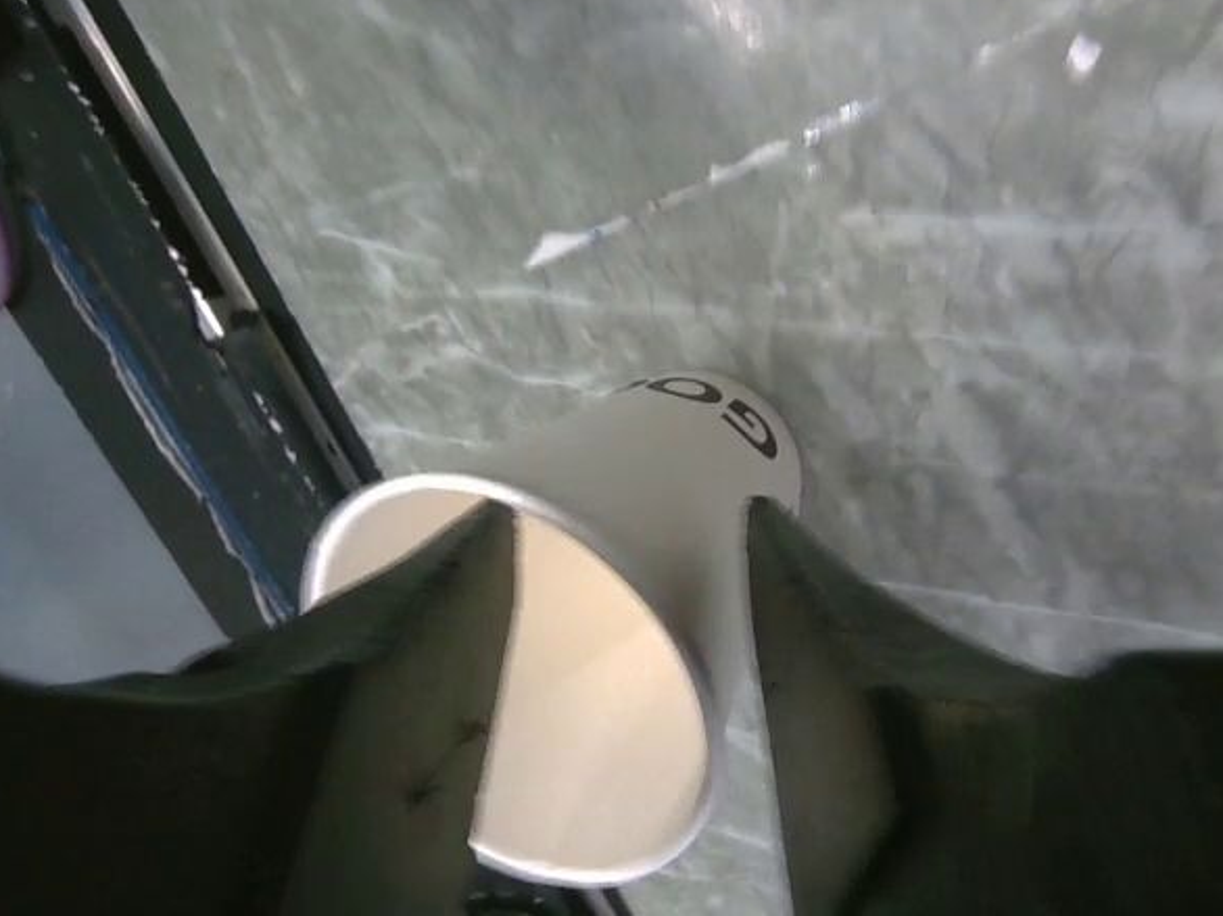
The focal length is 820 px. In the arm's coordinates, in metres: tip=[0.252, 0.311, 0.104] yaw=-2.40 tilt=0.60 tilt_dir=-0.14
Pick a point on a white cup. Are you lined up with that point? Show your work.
White cup: at (629, 493)
Where the gripper would land if lowered straight down: (664, 476)
Offset right in the image ≈ 0.002 m
Offset up in the image ≈ 0.005 m (measured parallel to the ground, though from here the point appears below the landing spot)
Image right, in the arm's axes = (cos(yaw), sin(yaw)) = (cos(-2.40), sin(-2.40)) = (-0.737, -0.675)
Image up, in the arm's axes = (-sin(yaw), cos(yaw)) = (0.675, -0.737)
Move = offset right * image right + offset up * image up = 0.002 * (-0.737, -0.675) + 0.005 * (0.675, -0.737) = (0.002, -0.005) m
New position = tip + move = (0.252, 0.311) + (0.002, -0.005) = (0.254, 0.306) m
Distance to move = sqrt(0.002^2 + (-0.005)^2) = 0.005 m
Lined up (within 0.02 m)? 0.005 < 0.02, so yes
